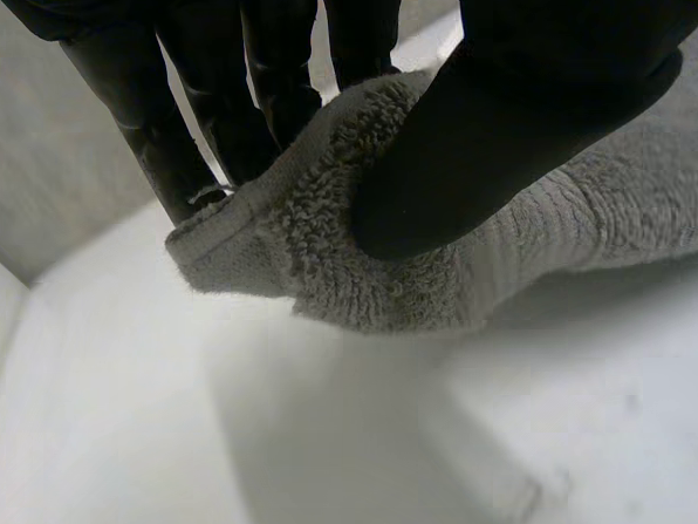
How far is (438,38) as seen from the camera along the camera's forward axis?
1.996 feet

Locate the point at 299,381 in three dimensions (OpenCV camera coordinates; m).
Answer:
(-0.026, 0.061, 0.234)

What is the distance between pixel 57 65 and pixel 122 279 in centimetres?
26.9

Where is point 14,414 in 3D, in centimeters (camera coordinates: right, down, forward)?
(-25.2, 11.5, 33.9)

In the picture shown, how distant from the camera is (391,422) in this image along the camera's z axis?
0.19 meters

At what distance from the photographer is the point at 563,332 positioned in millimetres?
183

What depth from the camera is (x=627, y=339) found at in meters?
0.17

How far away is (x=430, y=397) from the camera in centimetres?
19.3

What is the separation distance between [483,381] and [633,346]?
5.5 cm

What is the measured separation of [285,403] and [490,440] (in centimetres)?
10.3

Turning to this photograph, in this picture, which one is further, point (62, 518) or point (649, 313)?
point (62, 518)

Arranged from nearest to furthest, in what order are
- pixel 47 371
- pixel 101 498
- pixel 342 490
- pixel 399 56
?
pixel 342 490
pixel 101 498
pixel 47 371
pixel 399 56

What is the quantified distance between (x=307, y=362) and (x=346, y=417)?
1.78 inches

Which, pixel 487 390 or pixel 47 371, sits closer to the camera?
pixel 487 390

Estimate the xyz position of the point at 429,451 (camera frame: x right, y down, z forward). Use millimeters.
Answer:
(31, 73, 176)

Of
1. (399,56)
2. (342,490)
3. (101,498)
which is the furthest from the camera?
(399,56)

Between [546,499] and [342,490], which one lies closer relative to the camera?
[546,499]

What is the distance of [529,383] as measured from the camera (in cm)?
17.4

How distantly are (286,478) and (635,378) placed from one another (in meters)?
0.14

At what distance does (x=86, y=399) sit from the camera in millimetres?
312

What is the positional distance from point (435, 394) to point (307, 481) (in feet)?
0.21

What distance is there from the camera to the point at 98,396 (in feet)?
1.00

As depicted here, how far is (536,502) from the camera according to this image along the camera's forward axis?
0.15 metres
